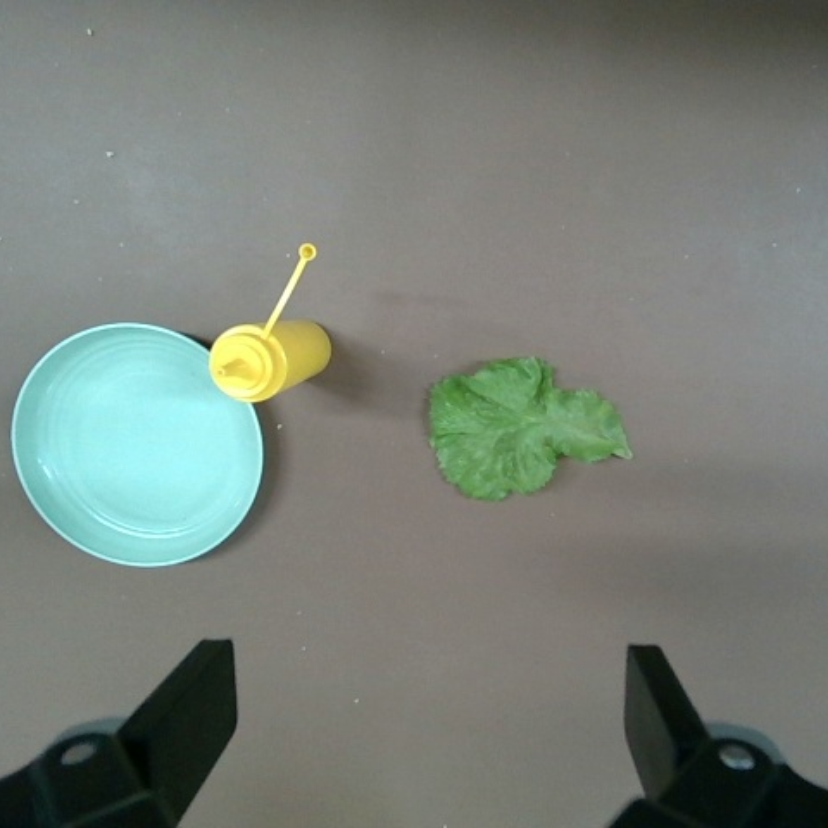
**What forward advance puts the fingertips level with the green lettuce leaf @ (504, 423) (metres)? Answer in JSON.**
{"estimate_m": 0.387}

**Determine if the green lettuce leaf @ (504, 423) is positioned left of the end effector. Answer in JSON.**
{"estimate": false}

**In the camera on the hand, the green lettuce leaf @ (504, 423) is how much up or down from the gripper center line (metres)? Answer in JSON. Count down as positive.**
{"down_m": -0.010}

